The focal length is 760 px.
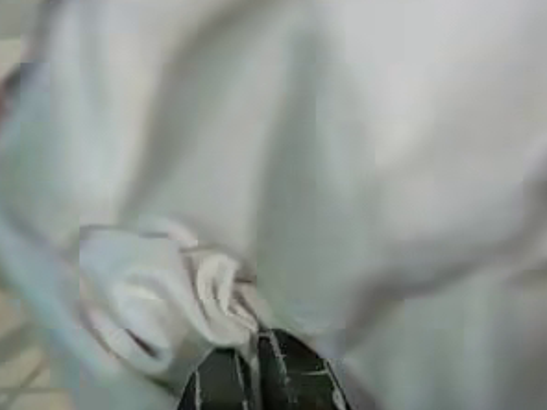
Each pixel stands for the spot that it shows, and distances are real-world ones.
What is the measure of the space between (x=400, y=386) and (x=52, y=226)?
61 mm

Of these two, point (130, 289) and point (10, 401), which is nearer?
point (130, 289)

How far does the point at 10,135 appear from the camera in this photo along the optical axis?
129 mm

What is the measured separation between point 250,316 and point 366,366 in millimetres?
18

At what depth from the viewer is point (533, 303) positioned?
0.099 metres

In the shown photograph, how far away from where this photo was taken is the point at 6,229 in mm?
125

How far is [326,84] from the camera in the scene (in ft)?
0.360

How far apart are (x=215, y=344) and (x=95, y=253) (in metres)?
0.025

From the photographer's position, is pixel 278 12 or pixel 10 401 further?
pixel 10 401

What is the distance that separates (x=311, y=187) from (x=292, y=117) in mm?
11

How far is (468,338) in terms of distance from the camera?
0.097 m

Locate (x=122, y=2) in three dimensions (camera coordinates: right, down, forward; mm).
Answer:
(-24, -33, 122)

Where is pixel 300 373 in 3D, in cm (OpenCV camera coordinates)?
(0.3, 2.0, 9.0)

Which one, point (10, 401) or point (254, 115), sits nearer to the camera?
point (254, 115)

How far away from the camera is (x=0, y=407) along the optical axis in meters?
0.811

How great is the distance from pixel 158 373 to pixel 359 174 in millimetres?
41

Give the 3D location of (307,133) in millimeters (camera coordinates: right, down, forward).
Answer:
(5, -10, 111)

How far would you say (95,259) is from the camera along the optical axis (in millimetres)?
114

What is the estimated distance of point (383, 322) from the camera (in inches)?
4.06

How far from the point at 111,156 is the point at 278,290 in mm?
36

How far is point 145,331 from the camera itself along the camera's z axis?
108mm
